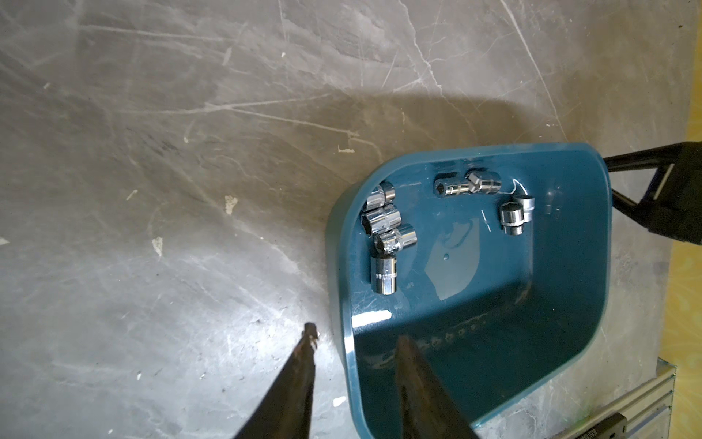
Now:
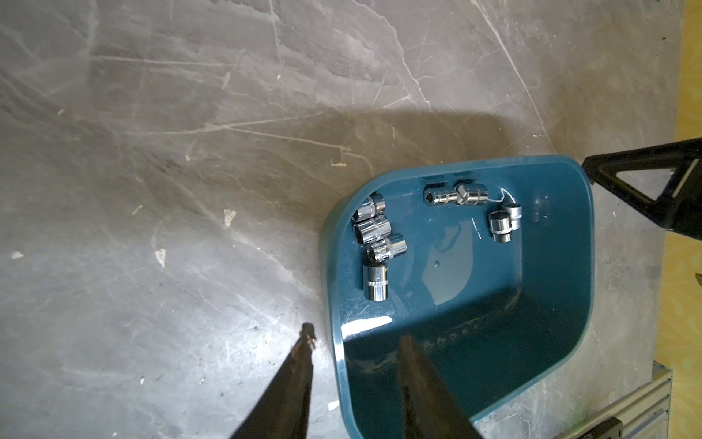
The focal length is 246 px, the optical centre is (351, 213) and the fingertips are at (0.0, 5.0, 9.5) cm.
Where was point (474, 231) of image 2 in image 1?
[483, 224]
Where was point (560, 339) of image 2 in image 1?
[571, 336]
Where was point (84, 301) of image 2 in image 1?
[76, 292]
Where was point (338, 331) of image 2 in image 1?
[348, 323]
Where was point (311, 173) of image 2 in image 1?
[317, 159]
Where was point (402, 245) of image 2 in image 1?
[412, 236]
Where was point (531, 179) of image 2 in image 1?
[545, 169]
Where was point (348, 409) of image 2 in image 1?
[358, 405]
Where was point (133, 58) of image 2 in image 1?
[125, 29]
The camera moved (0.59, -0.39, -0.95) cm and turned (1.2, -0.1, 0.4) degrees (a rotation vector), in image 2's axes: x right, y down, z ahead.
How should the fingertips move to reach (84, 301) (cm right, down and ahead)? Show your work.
Match in image 1: (76, 292)
Lens distortion: small
Without the rotation = (76, 292) rotated by (-1.2, 0.1, -0.4) degrees = (76, 299)
Parallax in x = 76 − 84 = -8 px, too small to triangulate
Depth ≈ 13.5 cm
Right of the camera ≈ -14.8 cm
Down from the camera ≈ 4.6 cm
From the fingertips = (right, down, depth) − fingertips = (-14.8, 4.6, 13.5) − (0.0, 5.0, 9.5) = (-14.8, -0.4, 4.0) cm
Would closing now pinch that exact spot? no
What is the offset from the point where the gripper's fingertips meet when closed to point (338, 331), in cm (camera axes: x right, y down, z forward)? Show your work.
Match in image 1: (348, 323)
Lens distortion: small
Without the rotation = (348, 323) rotated by (-1.2, 0.1, -0.4) degrees = (349, 329)
Parallax in x = 349 − 338 = 11 px
Pixels from centre = 349 − 351 = -2 px
Depth = (focal length × move right − pixels from centre × move ahead) ÷ parallax = (246 × 0.59 − (-2) × (-0.95)) ÷ 11 = (145.14 − 1.9) ÷ 11 = 143.24 ÷ 11 = 13.0 cm
Right of the camera ≈ -0.7 cm
Down from the camera ≈ 5.9 cm
From the fingertips = (right, down, depth) − fingertips = (-0.7, 5.9, 13.0) − (0.0, 5.0, 9.5) = (-0.7, 0.9, 3.5) cm
Would closing now pinch that exact spot? no
